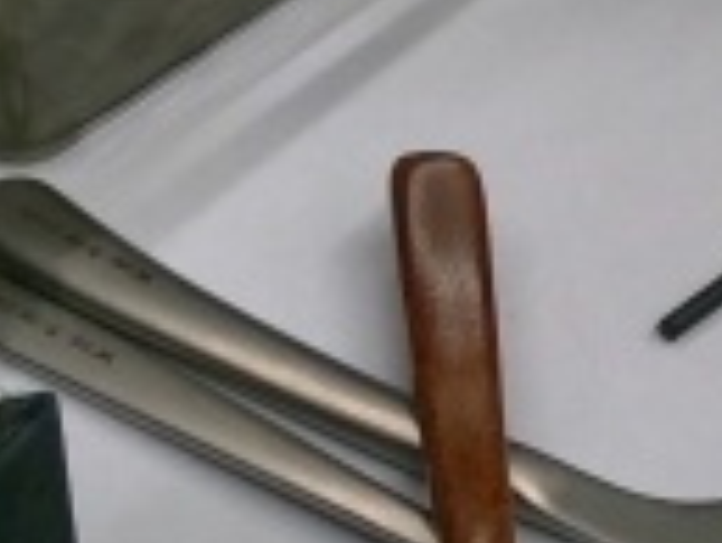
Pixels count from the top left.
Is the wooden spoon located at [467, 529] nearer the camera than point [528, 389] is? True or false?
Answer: true
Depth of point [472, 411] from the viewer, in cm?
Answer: 17.8 cm
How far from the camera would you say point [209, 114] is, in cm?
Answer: 25.4 cm
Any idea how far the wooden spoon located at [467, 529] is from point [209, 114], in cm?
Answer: 11.9 cm
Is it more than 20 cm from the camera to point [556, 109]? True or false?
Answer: true
